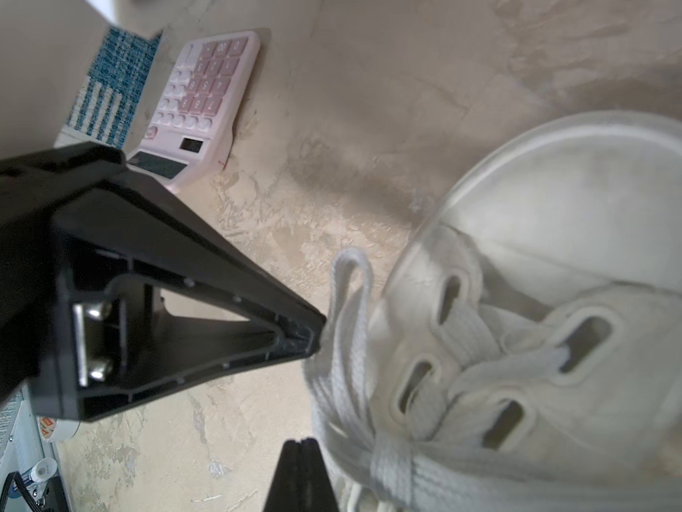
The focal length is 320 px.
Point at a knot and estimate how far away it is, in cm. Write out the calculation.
Pixel: (391, 454)
Opposite edges: (370, 468), (412, 468)
Size in the image = 412 - 370 = 42 px
Real size ≈ 1.1 cm
Depth = focal length * real size / size in the image = 320 * 1.1 / 42 = 8.4 cm
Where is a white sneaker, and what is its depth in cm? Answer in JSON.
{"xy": [524, 369], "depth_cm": 9.2}
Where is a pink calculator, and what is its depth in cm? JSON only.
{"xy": [183, 150], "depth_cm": 27.6}
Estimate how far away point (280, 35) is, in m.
0.258
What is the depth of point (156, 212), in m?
0.100
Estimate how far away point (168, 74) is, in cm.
36.4
